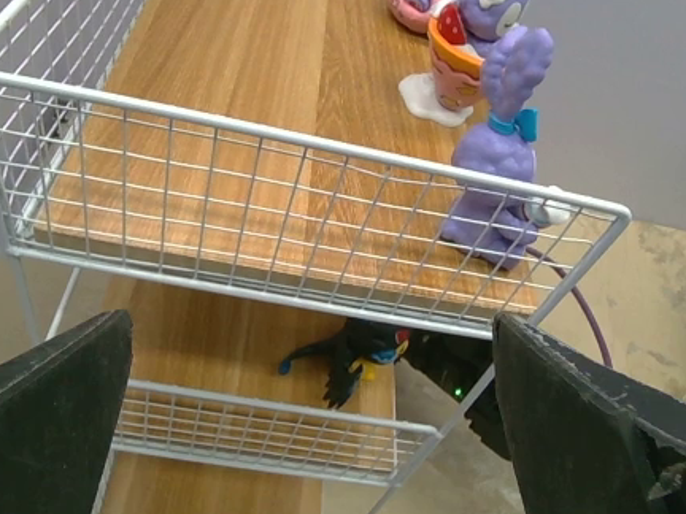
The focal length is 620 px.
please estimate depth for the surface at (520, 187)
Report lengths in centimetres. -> 18.8 cm
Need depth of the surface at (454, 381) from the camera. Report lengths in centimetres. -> 57.3 cm
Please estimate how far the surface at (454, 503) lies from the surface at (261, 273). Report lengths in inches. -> 19.2 in
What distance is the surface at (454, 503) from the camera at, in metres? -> 0.627 m
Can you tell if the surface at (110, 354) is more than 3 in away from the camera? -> Yep
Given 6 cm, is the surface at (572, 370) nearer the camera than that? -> Nope
